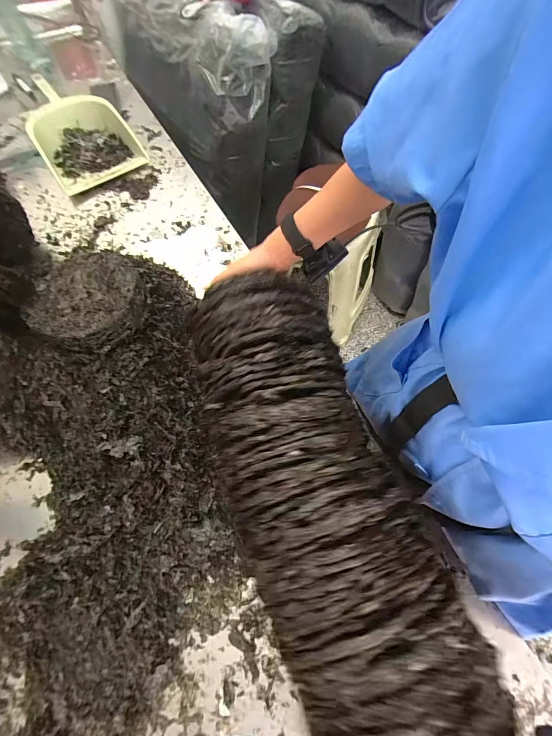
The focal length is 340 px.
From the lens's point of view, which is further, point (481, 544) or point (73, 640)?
point (73, 640)

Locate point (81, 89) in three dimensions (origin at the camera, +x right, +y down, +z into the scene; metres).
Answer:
(-0.705, -1.011, 1.249)

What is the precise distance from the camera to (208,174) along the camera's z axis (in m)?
1.261

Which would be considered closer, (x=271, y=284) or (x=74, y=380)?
(x=271, y=284)

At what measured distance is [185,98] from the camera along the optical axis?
3.587 ft

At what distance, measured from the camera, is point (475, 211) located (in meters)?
0.198

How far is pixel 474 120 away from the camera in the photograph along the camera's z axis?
0.187 metres

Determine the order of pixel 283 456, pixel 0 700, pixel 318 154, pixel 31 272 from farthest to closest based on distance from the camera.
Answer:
1. pixel 318 154
2. pixel 31 272
3. pixel 0 700
4. pixel 283 456

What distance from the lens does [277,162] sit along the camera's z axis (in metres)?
1.290

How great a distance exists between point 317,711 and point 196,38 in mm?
1416

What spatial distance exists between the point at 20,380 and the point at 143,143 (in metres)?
0.702

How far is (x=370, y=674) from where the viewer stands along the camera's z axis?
0.294 m

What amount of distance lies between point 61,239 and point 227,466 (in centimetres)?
71.7

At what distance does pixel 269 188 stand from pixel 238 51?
1.533 feet

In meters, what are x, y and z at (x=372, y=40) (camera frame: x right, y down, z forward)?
(0.267, -0.912, 0.959)

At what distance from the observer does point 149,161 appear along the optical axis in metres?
0.892

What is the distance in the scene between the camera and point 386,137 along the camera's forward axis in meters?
0.268

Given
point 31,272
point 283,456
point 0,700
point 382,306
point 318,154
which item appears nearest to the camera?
point 283,456

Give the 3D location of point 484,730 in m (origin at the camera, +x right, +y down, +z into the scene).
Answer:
(0.170, 0.296, 0.281)

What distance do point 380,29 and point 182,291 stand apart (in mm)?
926

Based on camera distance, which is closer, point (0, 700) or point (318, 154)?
point (0, 700)

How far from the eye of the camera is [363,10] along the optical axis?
930mm

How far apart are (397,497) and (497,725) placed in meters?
0.187
